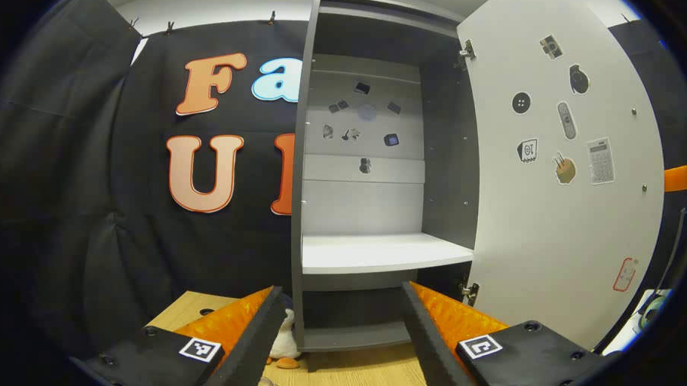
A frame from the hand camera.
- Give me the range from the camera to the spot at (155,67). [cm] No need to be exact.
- about 67 cm
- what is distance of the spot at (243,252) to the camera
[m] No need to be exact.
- about 0.76 m
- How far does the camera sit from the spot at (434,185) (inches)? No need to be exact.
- about 24 in
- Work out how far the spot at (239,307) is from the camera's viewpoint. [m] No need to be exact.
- about 0.11 m
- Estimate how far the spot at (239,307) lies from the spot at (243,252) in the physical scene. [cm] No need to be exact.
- about 72 cm
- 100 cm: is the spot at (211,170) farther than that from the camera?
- no
